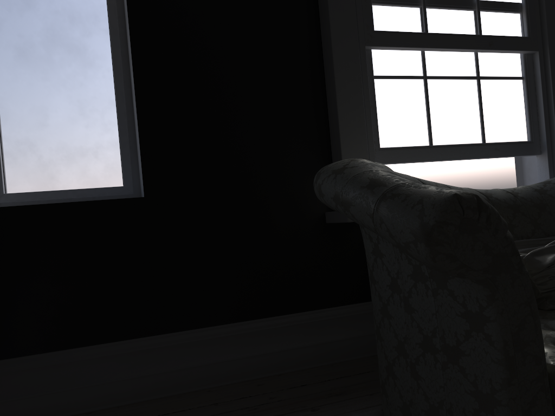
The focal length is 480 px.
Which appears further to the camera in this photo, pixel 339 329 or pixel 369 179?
pixel 339 329

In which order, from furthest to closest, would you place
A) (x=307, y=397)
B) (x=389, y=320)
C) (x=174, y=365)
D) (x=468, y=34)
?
(x=468, y=34)
(x=174, y=365)
(x=307, y=397)
(x=389, y=320)

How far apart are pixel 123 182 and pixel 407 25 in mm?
2030

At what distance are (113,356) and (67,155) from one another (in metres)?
1.19

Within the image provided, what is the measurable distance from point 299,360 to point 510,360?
166cm

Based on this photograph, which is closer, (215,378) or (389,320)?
(389,320)

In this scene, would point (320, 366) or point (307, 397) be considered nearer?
point (307, 397)

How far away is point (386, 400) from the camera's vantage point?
200 centimetres

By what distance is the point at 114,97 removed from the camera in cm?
290

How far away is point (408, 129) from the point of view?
10.2 feet

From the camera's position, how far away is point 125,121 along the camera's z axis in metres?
2.87

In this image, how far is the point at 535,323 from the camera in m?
1.32

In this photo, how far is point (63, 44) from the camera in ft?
9.23

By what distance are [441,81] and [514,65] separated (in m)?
0.63

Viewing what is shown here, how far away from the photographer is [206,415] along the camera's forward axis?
228 cm

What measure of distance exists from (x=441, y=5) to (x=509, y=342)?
256cm

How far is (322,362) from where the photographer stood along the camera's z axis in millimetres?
2866

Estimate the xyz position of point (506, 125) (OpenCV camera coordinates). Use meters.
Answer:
(1.60, -0.64, 3.35)

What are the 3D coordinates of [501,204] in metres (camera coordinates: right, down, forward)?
(1.19, -0.07, 2.55)

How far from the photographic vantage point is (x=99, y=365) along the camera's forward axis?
2497 mm

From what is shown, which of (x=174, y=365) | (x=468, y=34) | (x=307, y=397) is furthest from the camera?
(x=468, y=34)

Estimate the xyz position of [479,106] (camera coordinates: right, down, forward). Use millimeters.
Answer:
(1382, -759, 3280)

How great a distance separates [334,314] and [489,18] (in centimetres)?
225
